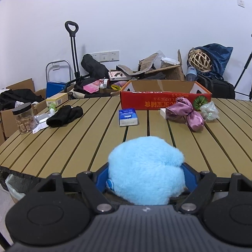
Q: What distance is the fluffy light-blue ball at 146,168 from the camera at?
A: 12.2 cm
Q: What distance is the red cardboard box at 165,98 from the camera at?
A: 49.9 cm
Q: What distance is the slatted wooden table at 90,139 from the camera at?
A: 36.2 cm
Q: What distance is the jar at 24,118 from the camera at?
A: 37.9 cm
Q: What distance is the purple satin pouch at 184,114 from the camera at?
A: 40.6 cm
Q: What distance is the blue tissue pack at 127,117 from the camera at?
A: 41.8 cm
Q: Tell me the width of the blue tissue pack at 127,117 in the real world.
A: 5.5 cm
